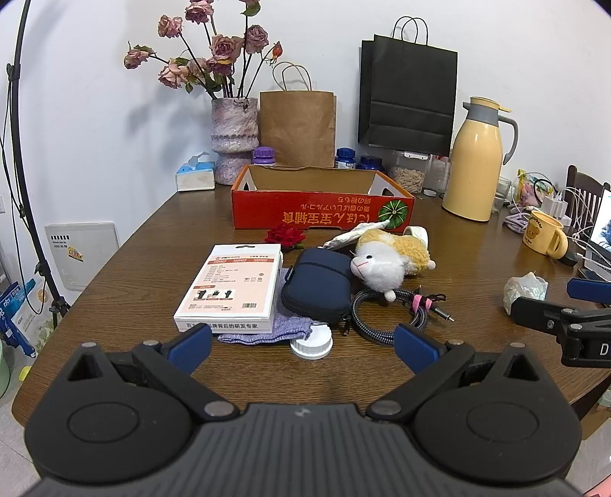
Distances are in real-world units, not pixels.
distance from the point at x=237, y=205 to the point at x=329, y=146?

Approximately 16 inches.

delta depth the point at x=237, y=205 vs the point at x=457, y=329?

Approximately 7 inches.

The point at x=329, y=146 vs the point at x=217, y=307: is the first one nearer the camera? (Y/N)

N.

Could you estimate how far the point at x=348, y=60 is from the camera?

Approximately 27 inches.

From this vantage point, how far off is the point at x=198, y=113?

Approximately 29 inches.

